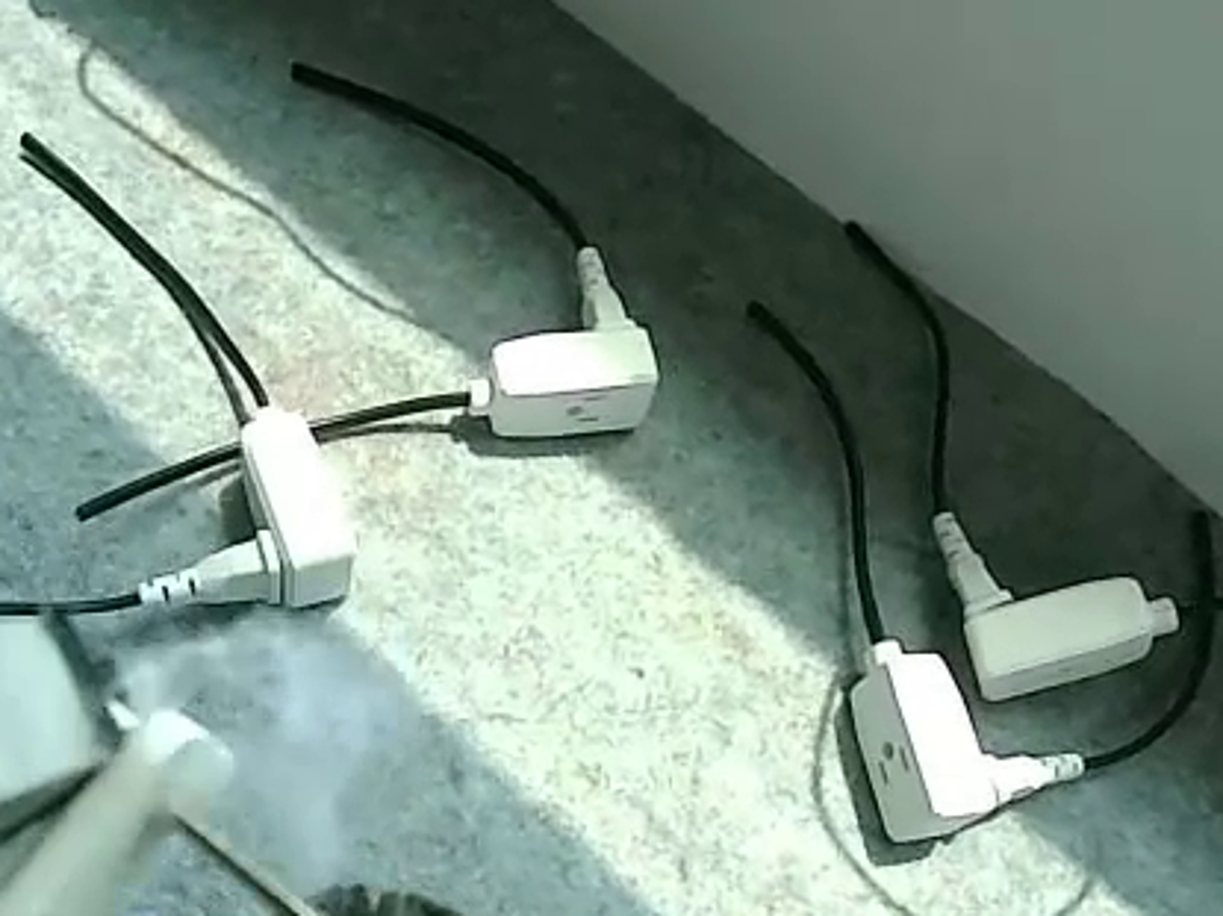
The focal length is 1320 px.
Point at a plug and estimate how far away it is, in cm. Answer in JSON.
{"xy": [932, 773], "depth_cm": 36.2}
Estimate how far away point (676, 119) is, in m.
0.48
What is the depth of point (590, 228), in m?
0.45
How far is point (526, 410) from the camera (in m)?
0.40
